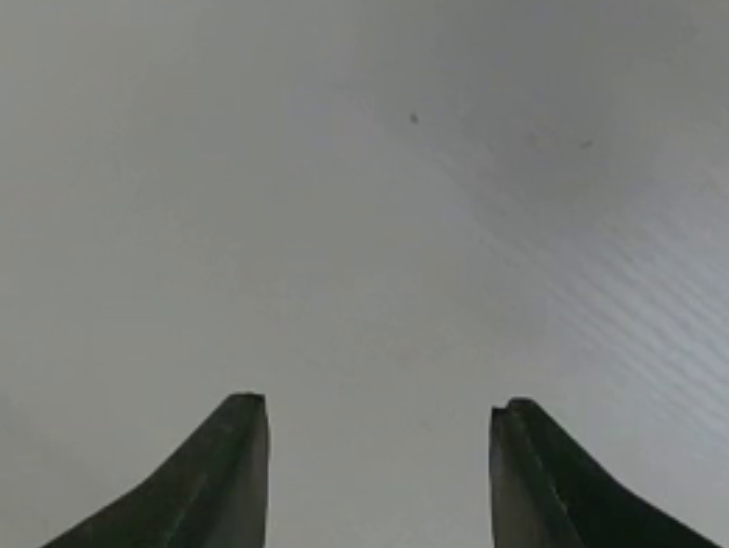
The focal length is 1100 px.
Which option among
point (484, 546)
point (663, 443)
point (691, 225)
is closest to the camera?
point (691, 225)

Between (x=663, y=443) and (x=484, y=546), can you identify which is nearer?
(x=663, y=443)

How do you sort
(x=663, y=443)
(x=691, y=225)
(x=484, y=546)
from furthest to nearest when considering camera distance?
(x=484, y=546), (x=663, y=443), (x=691, y=225)

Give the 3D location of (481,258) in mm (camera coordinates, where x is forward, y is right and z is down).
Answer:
(269, 29, -4)

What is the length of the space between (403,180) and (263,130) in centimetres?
3.8

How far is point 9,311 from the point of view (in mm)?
331

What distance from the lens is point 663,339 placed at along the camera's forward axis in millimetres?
261

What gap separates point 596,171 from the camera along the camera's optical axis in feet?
0.818

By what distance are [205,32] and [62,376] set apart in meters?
0.123

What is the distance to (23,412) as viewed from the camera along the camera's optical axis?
1.141 ft

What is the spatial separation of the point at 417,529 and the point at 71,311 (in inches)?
4.65

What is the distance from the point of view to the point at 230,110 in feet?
0.908

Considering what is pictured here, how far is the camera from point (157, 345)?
317mm

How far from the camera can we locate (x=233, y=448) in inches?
4.73

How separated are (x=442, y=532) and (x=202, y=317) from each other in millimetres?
90

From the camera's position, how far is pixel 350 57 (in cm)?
25.9

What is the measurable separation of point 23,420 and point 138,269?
77 millimetres

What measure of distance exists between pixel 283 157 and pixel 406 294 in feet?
0.153

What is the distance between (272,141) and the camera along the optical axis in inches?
10.86

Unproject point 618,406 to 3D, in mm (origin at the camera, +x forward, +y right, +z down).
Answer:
(273, 63, 33)

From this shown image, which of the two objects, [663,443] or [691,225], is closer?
[691,225]

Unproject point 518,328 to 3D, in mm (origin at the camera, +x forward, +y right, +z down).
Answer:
(274, 38, 13)
